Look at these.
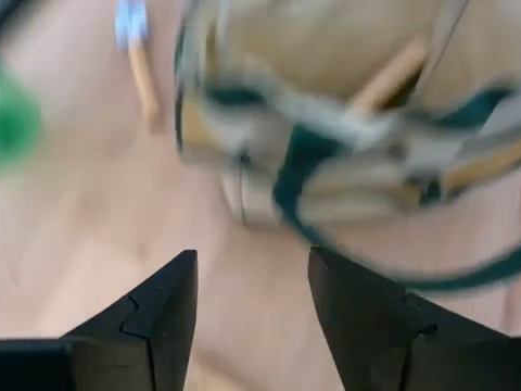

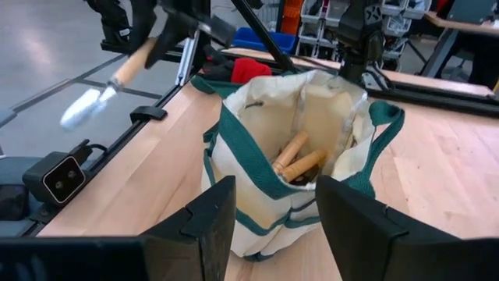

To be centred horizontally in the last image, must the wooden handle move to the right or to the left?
right
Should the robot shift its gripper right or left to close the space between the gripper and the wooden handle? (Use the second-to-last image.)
left
